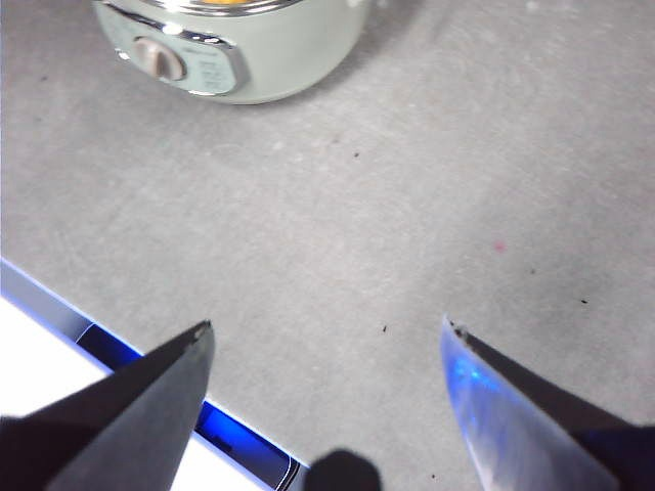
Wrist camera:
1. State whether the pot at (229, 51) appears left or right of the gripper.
left
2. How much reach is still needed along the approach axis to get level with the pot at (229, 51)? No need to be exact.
26 centimeters
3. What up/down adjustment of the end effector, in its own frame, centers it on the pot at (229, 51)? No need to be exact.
up 8 centimeters
